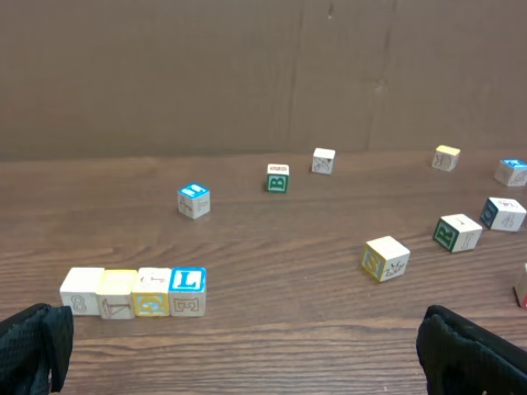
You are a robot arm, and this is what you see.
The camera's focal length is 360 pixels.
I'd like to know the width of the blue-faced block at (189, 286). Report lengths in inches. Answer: 1.2
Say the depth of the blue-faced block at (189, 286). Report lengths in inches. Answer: 11.7
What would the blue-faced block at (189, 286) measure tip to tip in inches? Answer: 1.6
